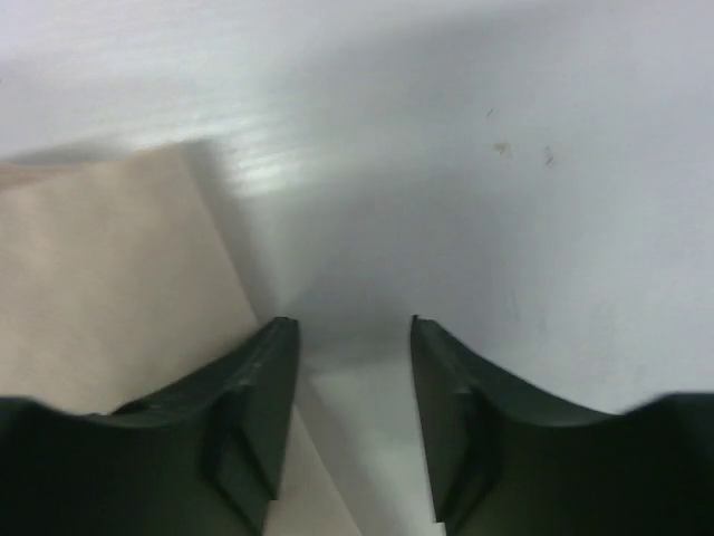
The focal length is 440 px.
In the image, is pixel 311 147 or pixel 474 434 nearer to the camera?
pixel 474 434

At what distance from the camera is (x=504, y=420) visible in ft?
0.20

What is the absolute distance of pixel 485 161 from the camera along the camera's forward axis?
0.14 meters

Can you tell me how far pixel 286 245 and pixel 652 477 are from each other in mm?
118

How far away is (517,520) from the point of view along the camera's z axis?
0.202 feet

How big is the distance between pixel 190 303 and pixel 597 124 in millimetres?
141

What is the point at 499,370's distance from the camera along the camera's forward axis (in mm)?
94

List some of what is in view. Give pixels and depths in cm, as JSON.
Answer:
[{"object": "cloth", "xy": [102, 280], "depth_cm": 13.0}]

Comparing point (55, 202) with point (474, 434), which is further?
point (55, 202)

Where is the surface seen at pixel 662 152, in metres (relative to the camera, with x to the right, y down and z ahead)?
(0.101, -0.037, 0.142)

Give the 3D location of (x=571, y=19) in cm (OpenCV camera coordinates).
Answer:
(6.5, -7.4, 13.0)

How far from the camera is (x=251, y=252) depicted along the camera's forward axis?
5.57 inches

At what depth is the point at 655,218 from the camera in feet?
0.48

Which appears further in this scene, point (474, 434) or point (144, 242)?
point (144, 242)

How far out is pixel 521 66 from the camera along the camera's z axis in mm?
132

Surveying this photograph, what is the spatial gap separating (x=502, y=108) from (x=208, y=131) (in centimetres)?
9.0

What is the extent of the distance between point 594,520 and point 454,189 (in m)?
0.11

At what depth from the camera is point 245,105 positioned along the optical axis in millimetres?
130
